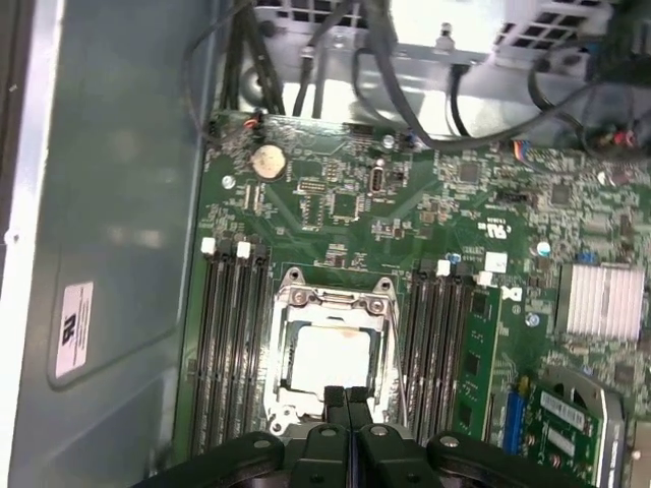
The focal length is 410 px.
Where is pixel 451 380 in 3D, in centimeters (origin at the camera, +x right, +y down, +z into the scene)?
(7.8, 8.0, 24.3)

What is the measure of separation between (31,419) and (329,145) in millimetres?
194

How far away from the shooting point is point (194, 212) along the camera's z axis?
0.244 metres

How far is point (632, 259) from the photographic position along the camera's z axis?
24.7cm

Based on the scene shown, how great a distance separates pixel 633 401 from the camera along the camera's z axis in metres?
0.247

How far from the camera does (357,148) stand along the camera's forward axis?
0.811 ft

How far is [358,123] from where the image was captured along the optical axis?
9.75 inches

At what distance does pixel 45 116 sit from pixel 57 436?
105 millimetres

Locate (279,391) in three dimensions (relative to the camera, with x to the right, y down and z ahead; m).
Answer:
(-0.026, 0.085, 0.238)

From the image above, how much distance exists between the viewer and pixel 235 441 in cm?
10.3

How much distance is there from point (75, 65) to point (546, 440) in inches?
10.36

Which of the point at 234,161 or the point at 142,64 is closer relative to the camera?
the point at 142,64

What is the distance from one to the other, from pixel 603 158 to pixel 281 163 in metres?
0.194

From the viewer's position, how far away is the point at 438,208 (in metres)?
0.247

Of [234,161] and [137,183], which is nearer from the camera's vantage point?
[137,183]

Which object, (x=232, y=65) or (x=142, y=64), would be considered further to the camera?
(x=232, y=65)

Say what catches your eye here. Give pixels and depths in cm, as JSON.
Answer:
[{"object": "thin locking lever", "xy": [401, 382], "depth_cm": 24.4}, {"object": "cpu cover", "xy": [378, 302], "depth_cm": 23.9}]

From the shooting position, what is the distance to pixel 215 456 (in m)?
0.095
